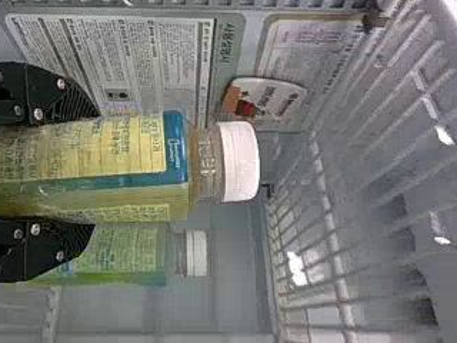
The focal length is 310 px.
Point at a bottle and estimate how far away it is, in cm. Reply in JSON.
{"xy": [112, 167], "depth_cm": 13.2}
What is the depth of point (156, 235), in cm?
26.1
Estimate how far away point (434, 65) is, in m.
0.15
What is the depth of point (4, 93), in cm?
12.1
